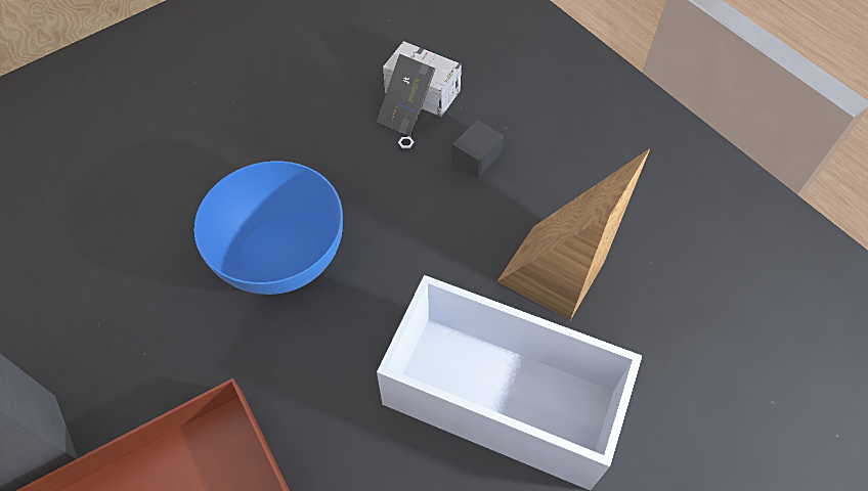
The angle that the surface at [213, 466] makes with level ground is 0°.
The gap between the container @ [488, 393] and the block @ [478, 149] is 18.0 cm.
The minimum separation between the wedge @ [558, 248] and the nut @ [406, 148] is 16.9 cm.
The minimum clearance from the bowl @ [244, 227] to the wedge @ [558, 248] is 16.6 cm.
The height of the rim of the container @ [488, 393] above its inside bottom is 7.6 cm.
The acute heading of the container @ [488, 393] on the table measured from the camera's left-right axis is 23°.
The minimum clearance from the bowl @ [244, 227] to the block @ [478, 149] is 15.0 cm.
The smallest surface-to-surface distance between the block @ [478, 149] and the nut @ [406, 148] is 4.8 cm.
